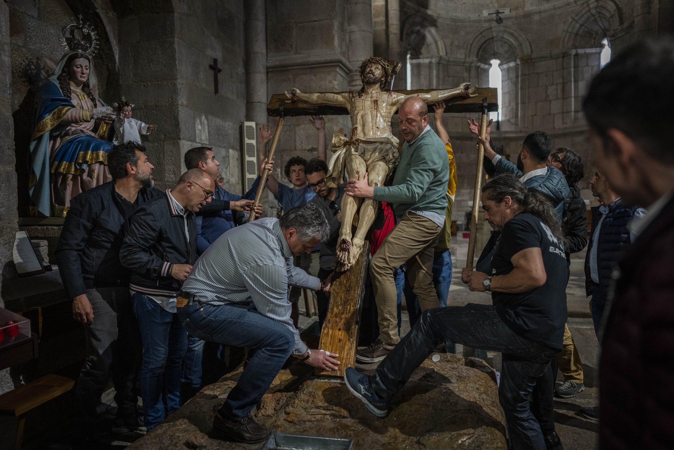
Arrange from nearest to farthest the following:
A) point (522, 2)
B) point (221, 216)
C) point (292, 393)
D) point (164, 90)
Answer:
point (292, 393) → point (221, 216) → point (164, 90) → point (522, 2)

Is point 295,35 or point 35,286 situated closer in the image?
point 35,286

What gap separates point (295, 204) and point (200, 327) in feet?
7.16

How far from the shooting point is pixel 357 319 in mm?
3119

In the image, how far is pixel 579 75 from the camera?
46.6ft

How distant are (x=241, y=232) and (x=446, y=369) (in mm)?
1568

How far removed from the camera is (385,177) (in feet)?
11.8

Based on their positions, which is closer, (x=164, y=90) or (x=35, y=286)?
(x=35, y=286)

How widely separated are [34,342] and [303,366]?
1612mm

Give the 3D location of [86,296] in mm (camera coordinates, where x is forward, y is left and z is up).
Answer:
(2916, 1548, -441)

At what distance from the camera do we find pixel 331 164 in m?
3.74

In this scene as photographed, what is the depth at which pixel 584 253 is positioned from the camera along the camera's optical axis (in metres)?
9.95

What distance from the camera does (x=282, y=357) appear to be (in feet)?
7.98

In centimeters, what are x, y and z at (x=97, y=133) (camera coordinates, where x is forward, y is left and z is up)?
(428, 217, 83)

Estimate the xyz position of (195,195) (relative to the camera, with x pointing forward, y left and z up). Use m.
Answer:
(2.94, 0.88, 0.18)

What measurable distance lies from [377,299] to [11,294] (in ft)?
7.99

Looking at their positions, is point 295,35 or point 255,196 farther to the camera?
point 295,35

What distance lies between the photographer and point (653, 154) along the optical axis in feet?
2.79

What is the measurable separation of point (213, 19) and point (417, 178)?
14.3ft

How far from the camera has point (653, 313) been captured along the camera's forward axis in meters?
0.82

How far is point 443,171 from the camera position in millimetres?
3230

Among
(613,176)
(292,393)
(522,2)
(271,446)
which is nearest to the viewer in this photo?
(613,176)

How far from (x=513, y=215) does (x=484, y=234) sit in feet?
26.5
